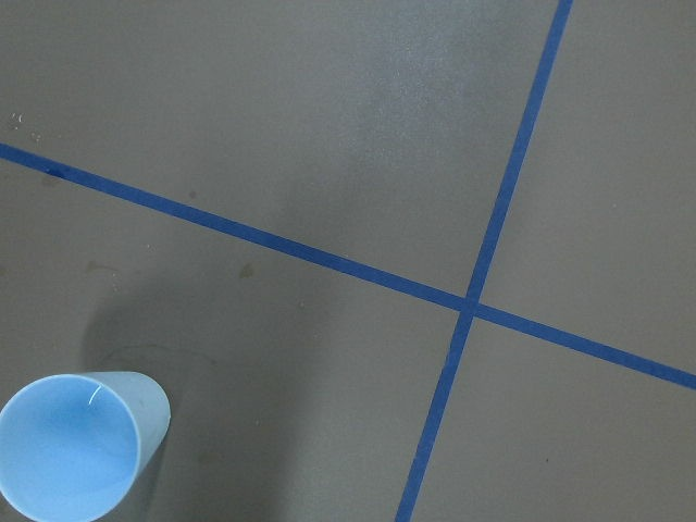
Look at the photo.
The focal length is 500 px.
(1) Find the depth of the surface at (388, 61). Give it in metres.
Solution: 0.358
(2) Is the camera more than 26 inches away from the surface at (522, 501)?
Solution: no
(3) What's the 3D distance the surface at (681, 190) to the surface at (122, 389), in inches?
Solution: 15.3
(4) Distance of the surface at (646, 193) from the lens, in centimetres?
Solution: 35.8
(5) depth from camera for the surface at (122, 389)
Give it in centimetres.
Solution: 26.8
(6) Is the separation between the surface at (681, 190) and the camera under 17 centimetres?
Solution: no
